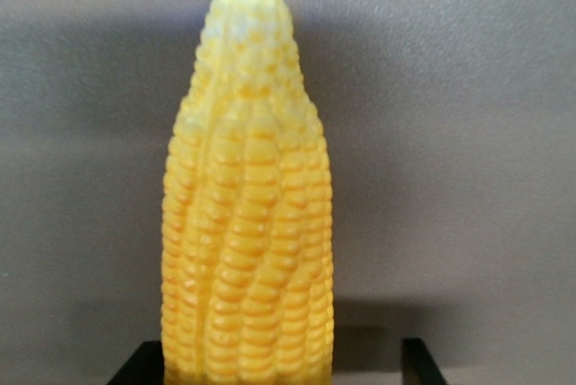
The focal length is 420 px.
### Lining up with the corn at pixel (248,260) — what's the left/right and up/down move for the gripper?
Left 0.2 inches, up 2.0 inches.

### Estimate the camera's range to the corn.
3.8 inches.

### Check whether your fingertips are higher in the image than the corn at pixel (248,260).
No.

